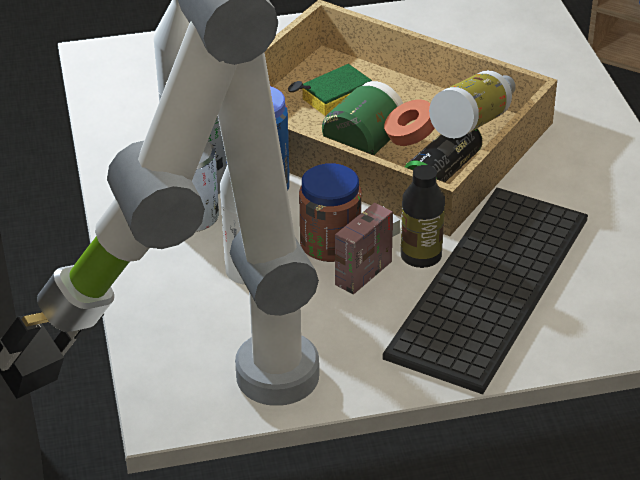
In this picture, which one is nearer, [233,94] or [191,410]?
[233,94]

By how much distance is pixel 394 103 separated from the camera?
2133 mm

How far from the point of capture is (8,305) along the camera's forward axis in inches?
98.85

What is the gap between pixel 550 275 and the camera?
6.393 feet

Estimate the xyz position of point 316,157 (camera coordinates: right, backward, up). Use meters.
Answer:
(-0.005, -2.087, 0.111)

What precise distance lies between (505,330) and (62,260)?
1710 mm

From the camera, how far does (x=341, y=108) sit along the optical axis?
2104mm

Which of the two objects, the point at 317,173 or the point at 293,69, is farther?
the point at 293,69

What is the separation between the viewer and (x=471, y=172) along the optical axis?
2.01m

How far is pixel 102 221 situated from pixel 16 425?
76.2cm

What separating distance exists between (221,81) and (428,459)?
1.59 metres

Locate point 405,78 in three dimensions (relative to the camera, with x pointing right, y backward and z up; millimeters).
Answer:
(127, -2304, 241)

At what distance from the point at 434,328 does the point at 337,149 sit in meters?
0.32

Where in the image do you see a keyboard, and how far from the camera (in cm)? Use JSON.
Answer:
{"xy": [486, 290], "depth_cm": 192.2}

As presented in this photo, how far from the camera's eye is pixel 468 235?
2.01 meters

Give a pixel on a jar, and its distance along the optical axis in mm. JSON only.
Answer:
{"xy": [326, 207], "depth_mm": 1931}

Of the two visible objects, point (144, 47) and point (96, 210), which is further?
point (144, 47)

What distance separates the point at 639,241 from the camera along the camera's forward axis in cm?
201.7

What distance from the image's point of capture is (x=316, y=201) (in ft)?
6.33
